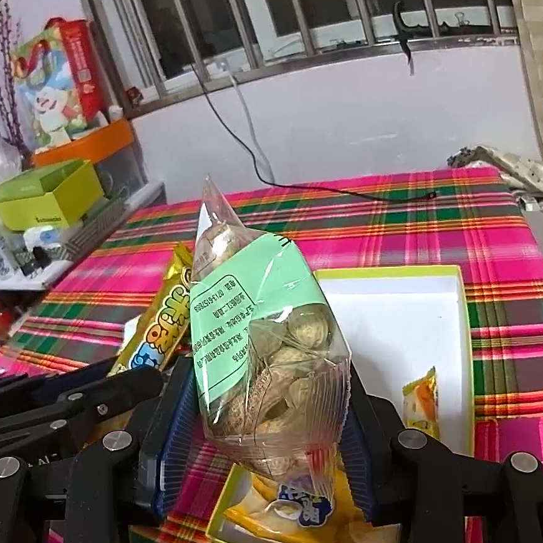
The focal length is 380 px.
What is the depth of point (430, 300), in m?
0.350
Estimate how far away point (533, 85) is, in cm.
54.7
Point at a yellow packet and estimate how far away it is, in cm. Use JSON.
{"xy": [323, 527], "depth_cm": 17.5}
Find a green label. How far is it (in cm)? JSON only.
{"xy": [267, 277], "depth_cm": 12.2}
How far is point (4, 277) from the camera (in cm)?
80.2
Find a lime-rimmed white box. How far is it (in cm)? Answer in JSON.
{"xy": [403, 319], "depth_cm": 34.3}
